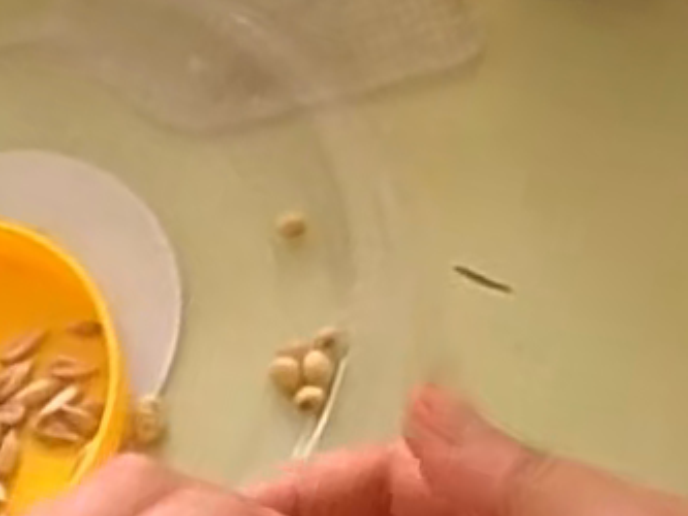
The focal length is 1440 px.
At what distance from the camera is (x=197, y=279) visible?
0.404 meters

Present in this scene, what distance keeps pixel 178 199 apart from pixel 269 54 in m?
0.054

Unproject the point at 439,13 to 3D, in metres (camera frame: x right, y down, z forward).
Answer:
(0.029, -0.076, 0.442)

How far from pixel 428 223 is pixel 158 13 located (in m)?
0.116

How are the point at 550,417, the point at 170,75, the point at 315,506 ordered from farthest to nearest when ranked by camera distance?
the point at 170,75 > the point at 550,417 > the point at 315,506

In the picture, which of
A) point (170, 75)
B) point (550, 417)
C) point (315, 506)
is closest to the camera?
point (315, 506)

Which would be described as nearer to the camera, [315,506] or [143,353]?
[315,506]

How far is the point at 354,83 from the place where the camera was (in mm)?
426

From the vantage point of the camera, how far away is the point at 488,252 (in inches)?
15.70

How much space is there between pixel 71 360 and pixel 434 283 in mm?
99

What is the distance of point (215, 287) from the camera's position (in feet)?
1.318

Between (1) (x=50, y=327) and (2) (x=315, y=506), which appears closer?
(2) (x=315, y=506)

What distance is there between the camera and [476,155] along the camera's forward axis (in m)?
0.414

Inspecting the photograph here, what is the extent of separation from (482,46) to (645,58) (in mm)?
50

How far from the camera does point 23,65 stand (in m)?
0.448

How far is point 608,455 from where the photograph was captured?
37.2cm

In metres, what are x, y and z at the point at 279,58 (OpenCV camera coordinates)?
(-0.019, -0.060, 0.434)

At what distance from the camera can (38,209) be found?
1.379ft

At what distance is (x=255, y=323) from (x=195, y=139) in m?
0.064

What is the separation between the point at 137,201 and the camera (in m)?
0.419

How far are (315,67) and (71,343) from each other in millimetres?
111

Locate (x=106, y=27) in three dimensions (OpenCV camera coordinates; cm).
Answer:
(-7.4, -7.2, 45.1)
